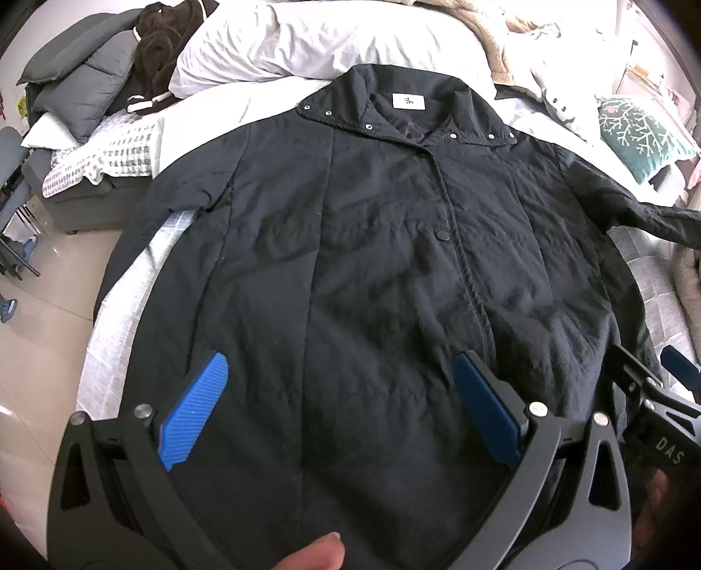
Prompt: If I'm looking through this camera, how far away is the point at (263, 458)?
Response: Approximately 16 centimeters.

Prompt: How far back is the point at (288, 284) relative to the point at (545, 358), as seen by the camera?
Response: It's 8 centimeters deeper.

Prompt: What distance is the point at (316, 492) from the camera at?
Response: 14 centimeters, roughly.

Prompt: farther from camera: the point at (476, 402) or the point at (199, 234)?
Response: The point at (199, 234) lies farther out.

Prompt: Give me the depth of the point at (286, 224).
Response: Somewhere near 28 centimeters.

